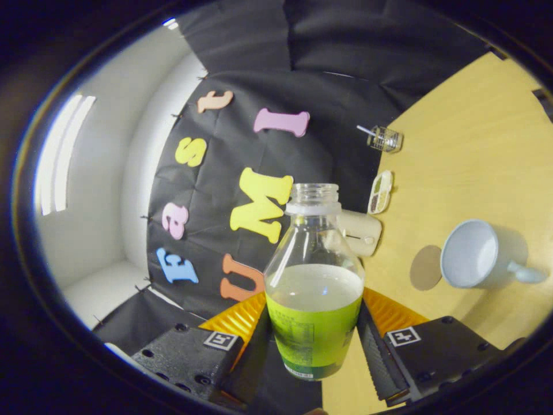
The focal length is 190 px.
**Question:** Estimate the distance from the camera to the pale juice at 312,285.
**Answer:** roughly 9.1 cm

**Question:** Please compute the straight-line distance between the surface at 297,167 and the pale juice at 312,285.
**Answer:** roughly 77.0 cm

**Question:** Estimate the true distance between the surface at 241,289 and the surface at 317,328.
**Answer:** roughly 94.4 cm

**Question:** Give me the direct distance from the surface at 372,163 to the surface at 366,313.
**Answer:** roughly 80.5 cm

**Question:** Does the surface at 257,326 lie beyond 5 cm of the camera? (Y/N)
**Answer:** Y

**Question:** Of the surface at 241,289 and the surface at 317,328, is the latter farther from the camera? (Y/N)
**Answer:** N

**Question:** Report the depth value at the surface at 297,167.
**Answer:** roughly 81.4 cm

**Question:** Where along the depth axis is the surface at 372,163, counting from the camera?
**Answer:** roughly 73.3 cm

